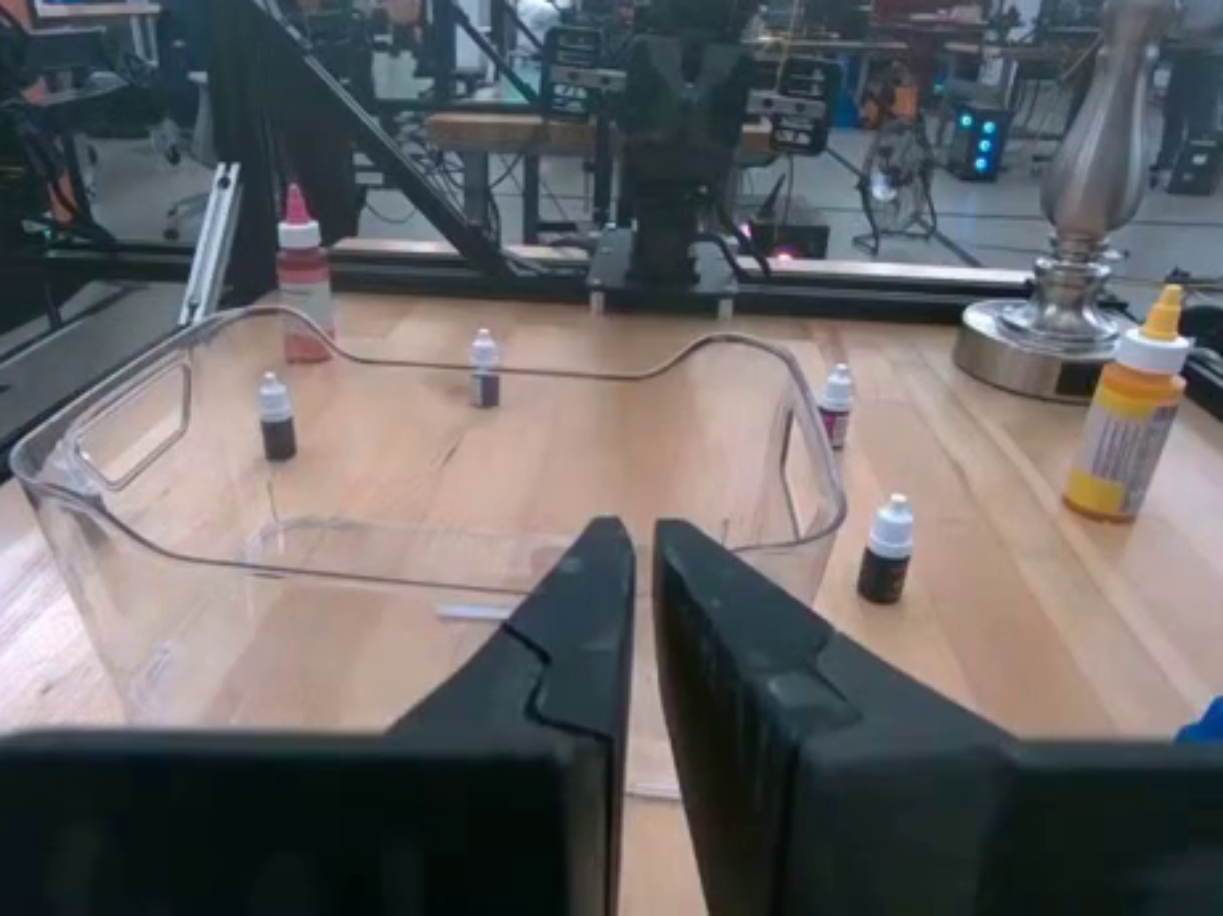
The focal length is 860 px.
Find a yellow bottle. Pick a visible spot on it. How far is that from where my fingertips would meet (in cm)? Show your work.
Where the fingertips would meet: at (634, 586), depth: about 10.9 cm
Yellow bottle: at (1139, 396), depth: about 40.8 cm
Forward = object depth - fingertip depth = 40.8 - 10.9 = 29.9 cm
Right of the fingertips: about 27.1 cm
Down from the fingertips: about -3.9 cm
Distance = sqrt(forward^2 + right^2 + down^2) = sqrt(29.9^2 + 27.1^2 + (-3.9)^2) = 40.5 cm
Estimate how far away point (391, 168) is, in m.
0.70
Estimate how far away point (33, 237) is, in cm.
78.0
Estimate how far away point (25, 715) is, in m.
0.30
